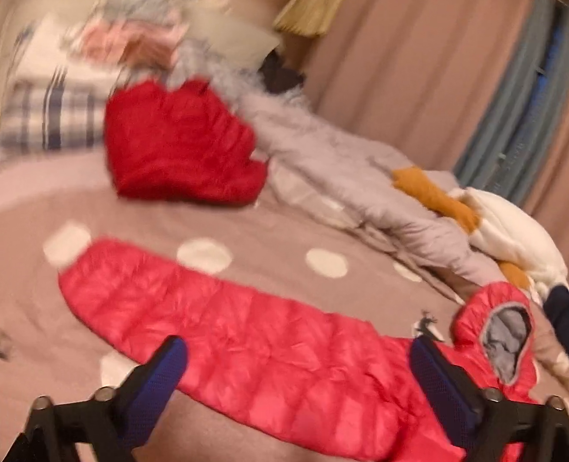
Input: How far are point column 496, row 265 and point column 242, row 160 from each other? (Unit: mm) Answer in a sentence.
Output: The distance separating point column 496, row 265 and point column 242, row 160 is roughly 665 mm.
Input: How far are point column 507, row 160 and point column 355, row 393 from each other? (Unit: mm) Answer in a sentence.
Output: The distance separating point column 507, row 160 and point column 355, row 393 is roughly 1295 mm.
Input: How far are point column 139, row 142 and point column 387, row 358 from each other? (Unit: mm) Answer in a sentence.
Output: The distance separating point column 139, row 142 and point column 387, row 358 is roughly 435 mm.
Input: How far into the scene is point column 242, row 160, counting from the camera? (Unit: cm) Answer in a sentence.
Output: From the viewpoint of this photo, point column 242, row 160 is 46.2 cm away.
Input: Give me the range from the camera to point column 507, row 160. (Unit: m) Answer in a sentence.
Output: Point column 507, row 160 lies at roughly 0.899 m from the camera.
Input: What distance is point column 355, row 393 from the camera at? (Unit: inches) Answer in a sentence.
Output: The distance between the lens and point column 355, row 393 is 7.7 in.
